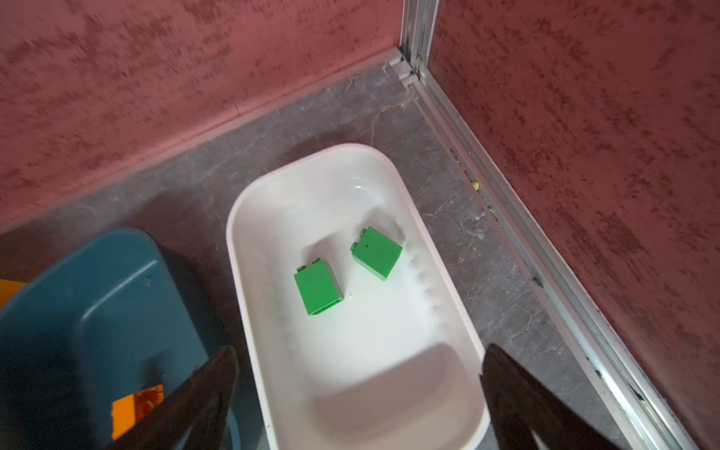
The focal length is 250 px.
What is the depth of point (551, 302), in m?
0.26
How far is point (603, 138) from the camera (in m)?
0.21
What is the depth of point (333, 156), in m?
0.24
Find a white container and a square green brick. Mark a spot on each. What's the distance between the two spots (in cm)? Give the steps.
White container: pixel (366, 372), depth ≈ 23.9 cm
Square green brick: pixel (376, 252), depth ≈ 24.0 cm
Gap in the image plane ≈ 10.7 cm
Depth gap = 24.0 - 23.9 = 0.1 cm
Total distance = √(gap in the image plane² + depth gap²) = √(10.7² + 0.1²) = 10.7 cm
